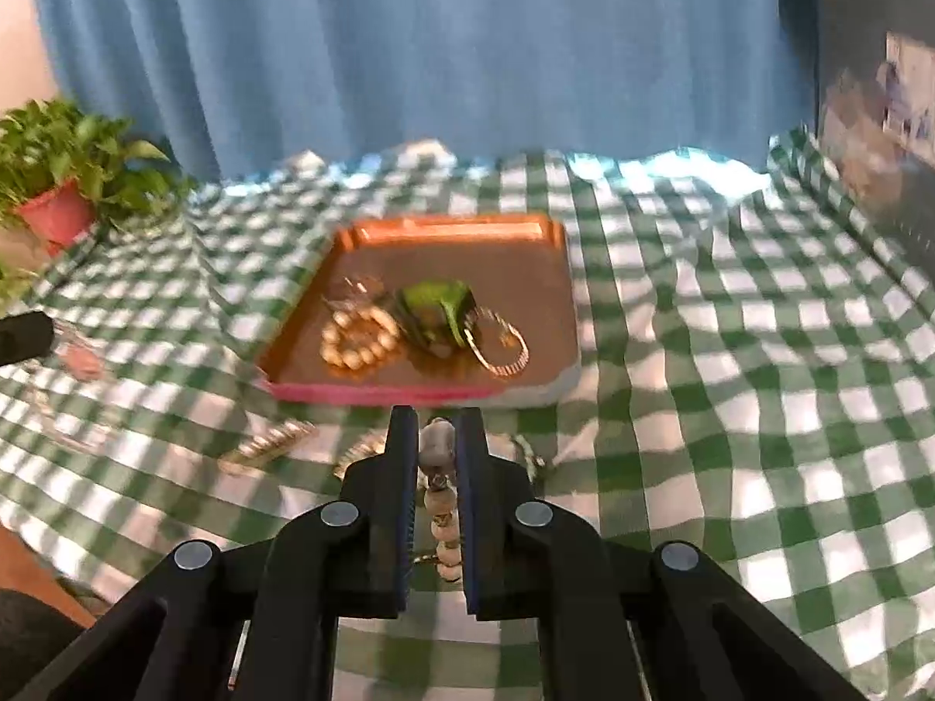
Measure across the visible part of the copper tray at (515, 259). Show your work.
Real size ≈ 24.9 cm
Opposite edges: (292, 310), (574, 310)
Apparent size = 574 - 292 = 282 px
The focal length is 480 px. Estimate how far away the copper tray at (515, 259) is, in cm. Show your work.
Depth = focal length × real size / apparent size = 480 × 24.9 / 282 = 42.4 cm
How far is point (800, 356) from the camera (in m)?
0.289
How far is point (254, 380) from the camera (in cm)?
36.3
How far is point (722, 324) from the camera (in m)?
0.336
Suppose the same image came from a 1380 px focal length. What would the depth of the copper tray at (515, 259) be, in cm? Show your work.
Depth = focal length × real size / apparent size = 1380 × 24.9 / 282 = 121.9 cm
